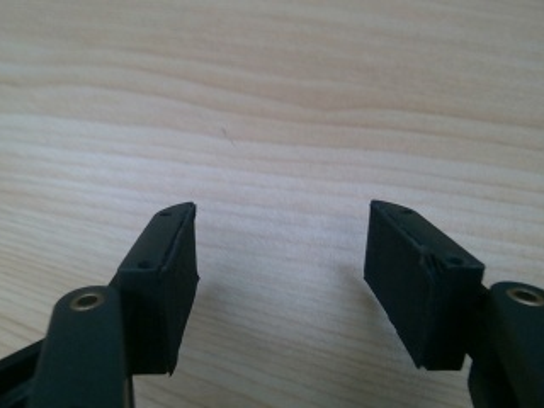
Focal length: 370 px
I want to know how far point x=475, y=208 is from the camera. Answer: About 13.0 centimetres.
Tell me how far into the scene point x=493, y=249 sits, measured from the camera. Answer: 12.3 centimetres from the camera.
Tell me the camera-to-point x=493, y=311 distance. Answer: It's roughly 6.4 centimetres from the lens.
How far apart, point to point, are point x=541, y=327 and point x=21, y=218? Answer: I get 14.5 centimetres.
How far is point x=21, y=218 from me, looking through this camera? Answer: Looks like 12.3 centimetres.
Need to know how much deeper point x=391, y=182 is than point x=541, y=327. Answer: About 7.6 centimetres.
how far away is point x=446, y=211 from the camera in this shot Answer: 12.9 centimetres.
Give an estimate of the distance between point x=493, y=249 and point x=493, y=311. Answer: About 6.8 centimetres.
